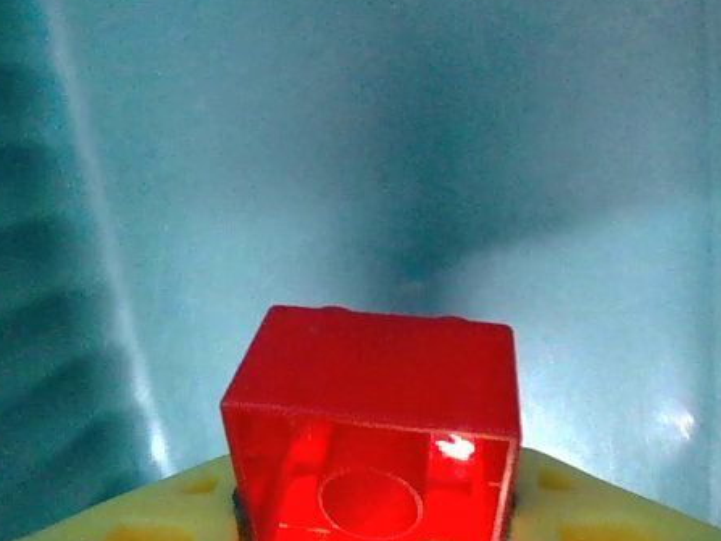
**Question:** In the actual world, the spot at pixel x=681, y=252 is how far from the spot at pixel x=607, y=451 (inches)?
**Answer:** Roughly 1.8in

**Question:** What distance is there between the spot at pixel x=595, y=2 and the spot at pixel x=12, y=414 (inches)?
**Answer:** Roughly 5.1in

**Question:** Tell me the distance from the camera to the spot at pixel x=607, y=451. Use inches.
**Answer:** Roughly 5.3in

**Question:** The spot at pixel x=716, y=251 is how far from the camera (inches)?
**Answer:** Roughly 4.7in

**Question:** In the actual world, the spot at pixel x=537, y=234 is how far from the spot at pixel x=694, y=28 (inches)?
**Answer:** Roughly 1.8in

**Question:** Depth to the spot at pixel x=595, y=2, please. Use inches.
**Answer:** Roughly 4.3in

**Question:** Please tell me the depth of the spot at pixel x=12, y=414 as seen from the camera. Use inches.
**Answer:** Roughly 4.7in

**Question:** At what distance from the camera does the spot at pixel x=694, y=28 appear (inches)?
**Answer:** Roughly 4.2in

